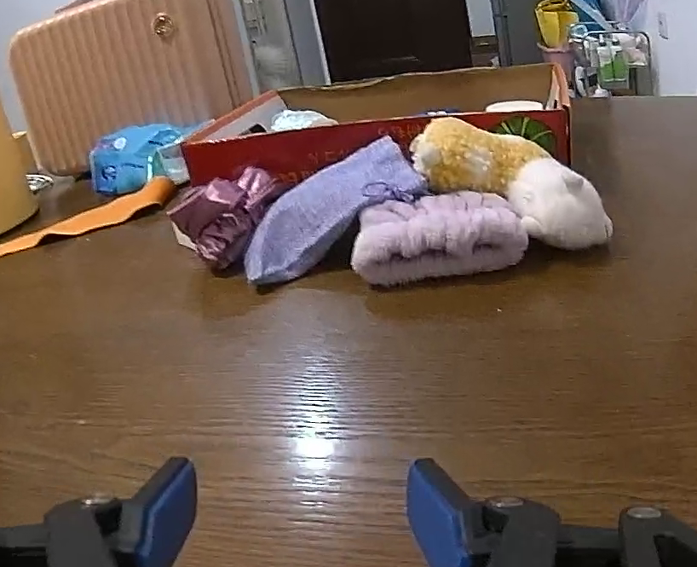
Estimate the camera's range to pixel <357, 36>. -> 475.4 cm
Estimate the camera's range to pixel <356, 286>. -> 39.3 cm
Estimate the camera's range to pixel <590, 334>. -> 30.6 cm
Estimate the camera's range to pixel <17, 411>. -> 32.6 cm
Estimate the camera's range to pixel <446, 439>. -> 25.8 cm
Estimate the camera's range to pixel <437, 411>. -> 27.4 cm
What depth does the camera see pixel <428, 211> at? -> 38.5 cm
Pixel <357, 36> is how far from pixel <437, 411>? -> 491.0 cm
